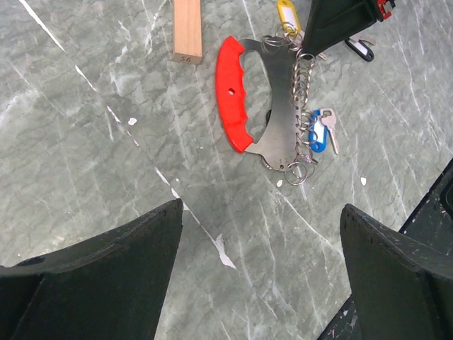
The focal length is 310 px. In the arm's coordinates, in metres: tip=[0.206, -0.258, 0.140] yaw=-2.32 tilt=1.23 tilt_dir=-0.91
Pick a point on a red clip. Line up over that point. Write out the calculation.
Red clip: at (385, 13)
Where the gripper would land: (201, 232)
Gap right in the image ≈ 0.133 m
Gap up in the image ≈ 0.201 m
Image right, in the arm's axes = (cos(yaw), sin(yaw)) = (cos(-2.32), sin(-2.32)) = (-0.681, -0.732)
Image up, in the arm's axes = (-sin(yaw), cos(yaw)) = (0.732, -0.681)
Move = gap right × image right + gap up × image up = 0.133 × (-0.681, -0.732) + 0.201 × (0.732, -0.681) = (0.057, -0.234) m
New position = tip + move = (0.206, -0.258) + (0.057, -0.234) = (0.263, -0.492) m
Length of the move = √(0.057² + (-0.234)²) = 0.241 m
Lined up before moving (within 0.02 m)? 0.241 ≥ 0.02, so no
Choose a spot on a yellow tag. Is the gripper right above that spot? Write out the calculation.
Yellow tag: at (291, 27)
Where the gripper would land: (201, 232)
Gap right in the image ≈ 0.079 m
Gap up in the image ≈ 0.235 m
Image right, in the arm's axes = (cos(yaw), sin(yaw)) = (cos(-2.32), sin(-2.32)) = (-0.681, -0.732)
Image up, in the arm's axes = (-sin(yaw), cos(yaw)) = (0.732, -0.681)
Move = gap right × image right + gap up × image up = 0.079 × (-0.681, -0.732) + 0.235 × (0.732, -0.681) = (0.118, -0.218) m
New position = tip + move = (0.206, -0.258) + (0.118, -0.218) = (0.324, -0.476) m
Length of the move = √(0.118² + (-0.218)²) = 0.248 m
Lined up (within 0.02 m)? 0.248 ≥ 0.02, so no
